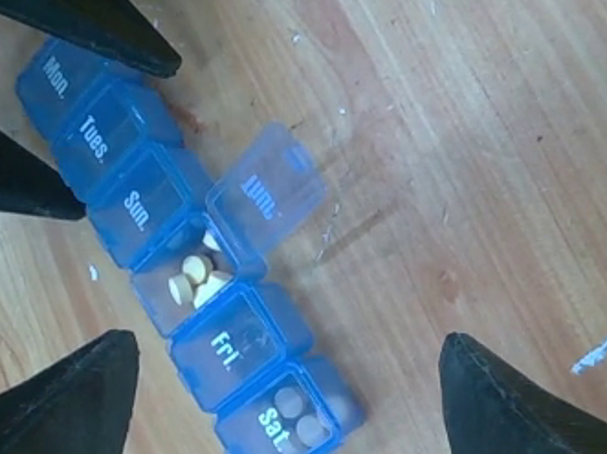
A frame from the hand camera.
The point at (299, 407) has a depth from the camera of 20.8 cm.
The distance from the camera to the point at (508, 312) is 20.1 cm.
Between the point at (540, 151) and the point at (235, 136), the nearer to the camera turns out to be the point at (540, 151).
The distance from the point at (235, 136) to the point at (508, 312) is 10.7 cm.
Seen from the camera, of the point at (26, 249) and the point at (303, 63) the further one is the point at (26, 249).
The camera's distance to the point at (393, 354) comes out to 21.8 cm.
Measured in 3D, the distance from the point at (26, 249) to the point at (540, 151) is 20.5 cm.
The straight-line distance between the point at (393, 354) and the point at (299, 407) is 3.3 cm.
